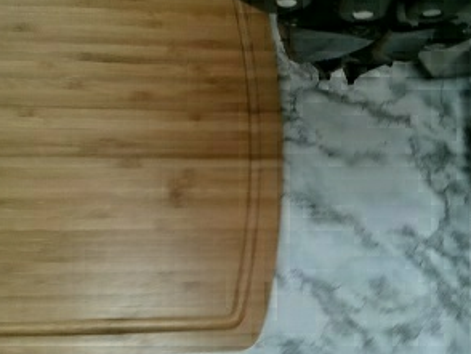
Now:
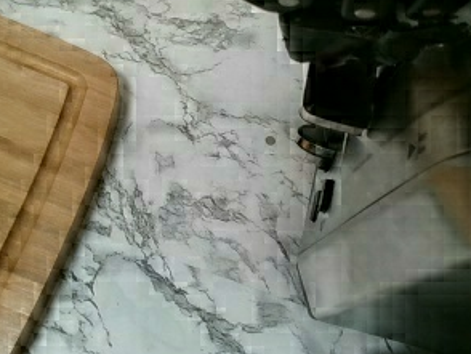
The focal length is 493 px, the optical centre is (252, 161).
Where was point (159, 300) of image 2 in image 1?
[336, 109]
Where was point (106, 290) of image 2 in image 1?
[304, 109]
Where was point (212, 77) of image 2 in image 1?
out of view
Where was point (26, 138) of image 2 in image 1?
[225, 35]
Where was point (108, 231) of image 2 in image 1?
[289, 77]
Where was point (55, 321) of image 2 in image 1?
[286, 134]
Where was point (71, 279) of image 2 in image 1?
[283, 110]
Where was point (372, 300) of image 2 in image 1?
out of view
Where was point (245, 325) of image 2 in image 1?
[388, 102]
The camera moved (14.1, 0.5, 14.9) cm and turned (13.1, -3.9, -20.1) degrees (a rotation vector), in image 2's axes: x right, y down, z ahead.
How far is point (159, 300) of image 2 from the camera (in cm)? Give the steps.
Match in image 1: (336, 109)
Lens distortion: small
Corrected for the turn = (336, 109) rotated by (-13.1, 3.9, 20.1) degrees = (365, 259)
Disparity in x = 365 - 159 = 206 px
Pixels from centre = 365 - 252 = 113 px
Depth = (focal length * move right - pixels from centre * move ahead) / disparity = (493 * 14.1 - 113 * 14.9) / 206 = (6951.3 - 1683.7) / 206 = 5267.6 / 206 = 25.6 cm
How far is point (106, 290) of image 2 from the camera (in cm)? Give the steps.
Match in image 1: (304, 109)
Lens distortion: small
Corrected for the turn = (304, 109) rotated by (-13.1, 3.9, 20.1) degrees = (333, 247)
Disparity in x = 333 - 106 = 227 px
Pixels from centre = 333 - 252 = 81 px
Depth = (focal length * move right - pixels from centre * move ahead) / disparity = (493 * 14.1 - 81 * 14.9) / 227 = (6951.3 - 1206.9) / 227 = 5744.4 / 227 = 25.3 cm
